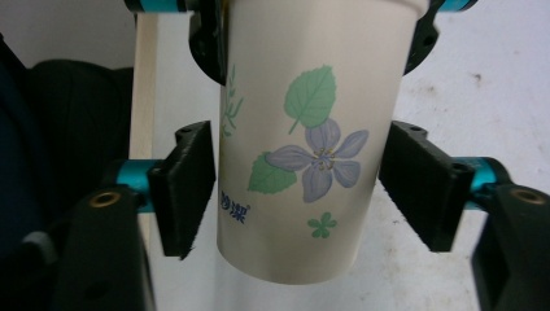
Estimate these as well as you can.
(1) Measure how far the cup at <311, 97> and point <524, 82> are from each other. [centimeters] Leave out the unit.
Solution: 28.4
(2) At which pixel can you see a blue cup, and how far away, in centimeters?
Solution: no blue cup in view
